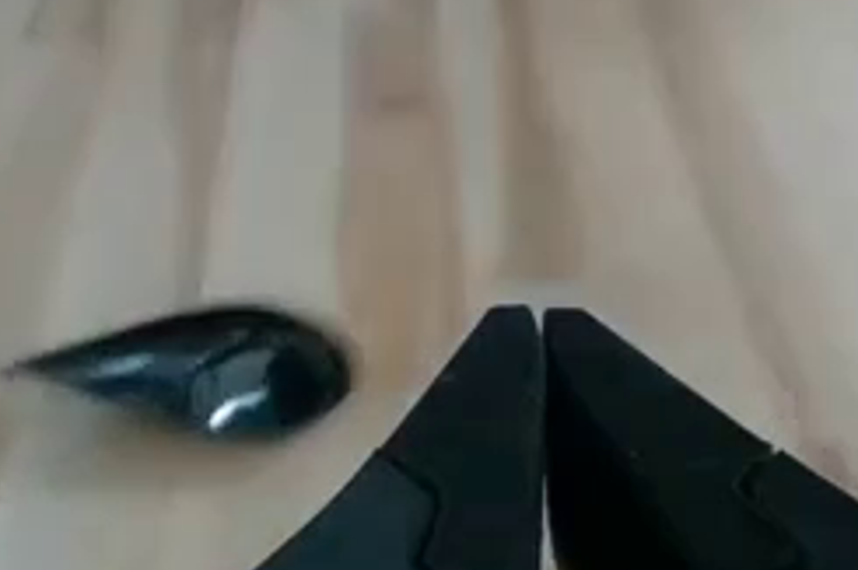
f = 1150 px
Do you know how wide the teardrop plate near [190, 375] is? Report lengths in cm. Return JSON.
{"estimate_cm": 3.5}
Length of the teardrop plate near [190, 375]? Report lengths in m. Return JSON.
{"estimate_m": 0.092}
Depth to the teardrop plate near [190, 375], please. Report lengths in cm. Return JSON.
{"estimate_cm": 32.4}
